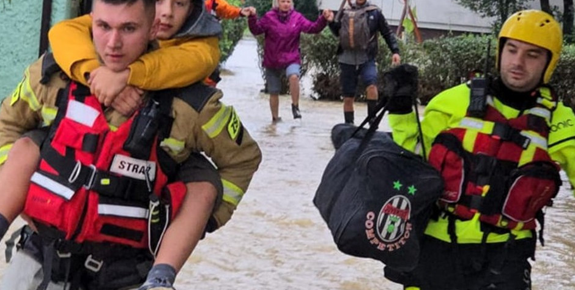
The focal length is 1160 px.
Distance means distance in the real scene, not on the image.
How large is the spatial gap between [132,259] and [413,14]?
2.96m

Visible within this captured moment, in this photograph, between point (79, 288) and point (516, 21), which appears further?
point (516, 21)

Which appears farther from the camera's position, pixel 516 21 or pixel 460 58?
pixel 460 58

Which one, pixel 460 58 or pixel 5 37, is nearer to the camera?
pixel 5 37

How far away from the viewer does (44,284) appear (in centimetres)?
342

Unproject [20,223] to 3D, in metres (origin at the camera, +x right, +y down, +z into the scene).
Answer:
(-1.76, 0.51, 7.67)

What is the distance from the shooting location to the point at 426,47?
70.1 feet

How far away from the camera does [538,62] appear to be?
4.44m

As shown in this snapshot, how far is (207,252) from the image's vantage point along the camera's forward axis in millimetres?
7200

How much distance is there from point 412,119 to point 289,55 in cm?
1013

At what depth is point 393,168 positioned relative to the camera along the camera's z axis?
13.6 feet

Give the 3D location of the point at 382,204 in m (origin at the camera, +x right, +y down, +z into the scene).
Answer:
(0.33, 0.21, 4.08)

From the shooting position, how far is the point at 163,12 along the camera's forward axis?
3.73 metres

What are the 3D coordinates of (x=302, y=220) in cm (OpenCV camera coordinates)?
(11, 54, 833)

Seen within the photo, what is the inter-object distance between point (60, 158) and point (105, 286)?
1.38ft

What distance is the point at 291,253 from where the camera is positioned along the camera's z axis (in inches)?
288

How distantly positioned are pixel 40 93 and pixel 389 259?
1.36m

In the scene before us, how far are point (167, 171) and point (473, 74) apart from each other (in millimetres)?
1601

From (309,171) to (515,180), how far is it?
6.39 meters

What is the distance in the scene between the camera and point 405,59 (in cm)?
2037

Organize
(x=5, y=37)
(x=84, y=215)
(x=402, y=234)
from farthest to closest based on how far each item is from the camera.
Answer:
1. (x=5, y=37)
2. (x=402, y=234)
3. (x=84, y=215)

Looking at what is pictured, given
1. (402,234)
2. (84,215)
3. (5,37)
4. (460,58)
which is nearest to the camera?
(84,215)

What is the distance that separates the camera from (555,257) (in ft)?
25.4
